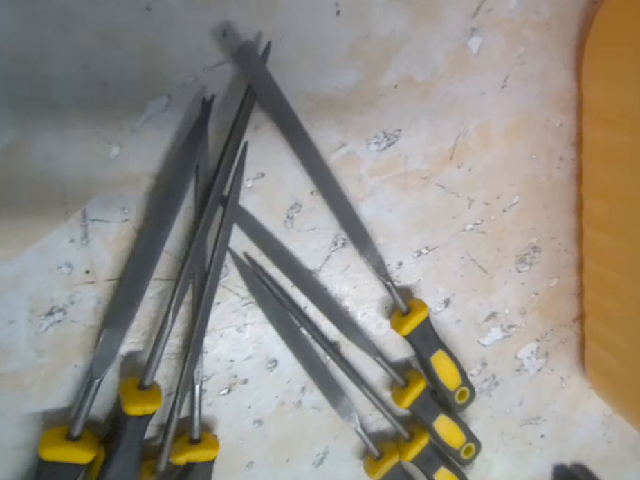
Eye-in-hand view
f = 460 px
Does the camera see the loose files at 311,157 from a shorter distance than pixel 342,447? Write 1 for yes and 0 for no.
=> 1
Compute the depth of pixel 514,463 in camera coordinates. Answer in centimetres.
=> 25.8 cm
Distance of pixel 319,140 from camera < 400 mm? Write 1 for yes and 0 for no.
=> 1
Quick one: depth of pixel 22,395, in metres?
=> 0.171 m
